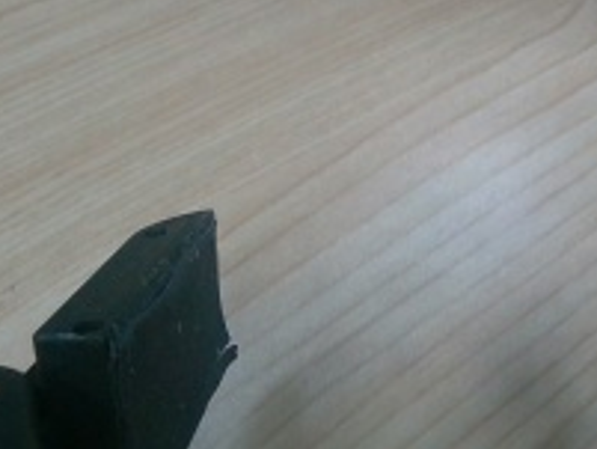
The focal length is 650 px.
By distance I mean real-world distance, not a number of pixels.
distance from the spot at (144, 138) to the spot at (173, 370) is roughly 3 inches
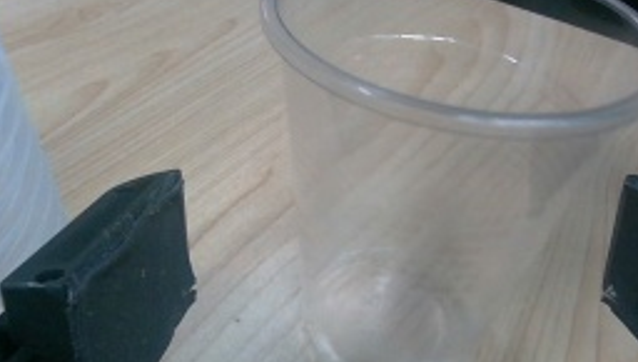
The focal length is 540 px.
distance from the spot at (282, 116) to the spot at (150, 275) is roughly 6 inches
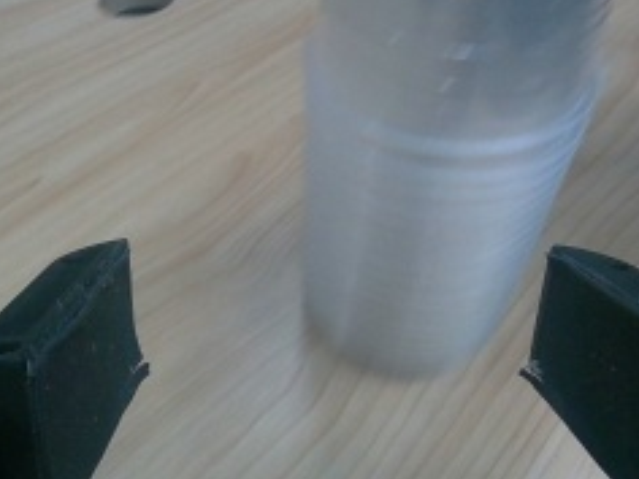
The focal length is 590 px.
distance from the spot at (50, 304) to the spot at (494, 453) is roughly 6 inches
